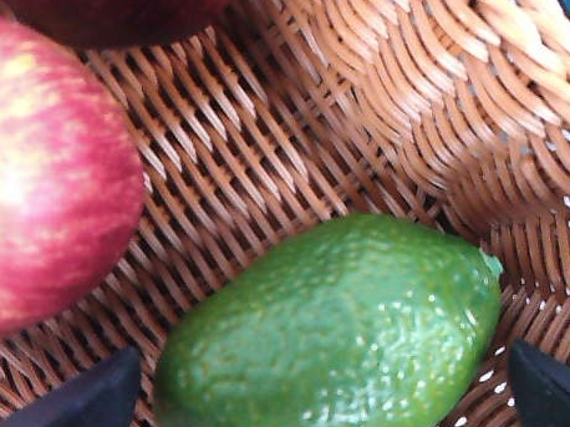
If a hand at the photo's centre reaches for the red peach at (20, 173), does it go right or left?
Left
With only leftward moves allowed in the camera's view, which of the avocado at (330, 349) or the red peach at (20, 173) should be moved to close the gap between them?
The avocado
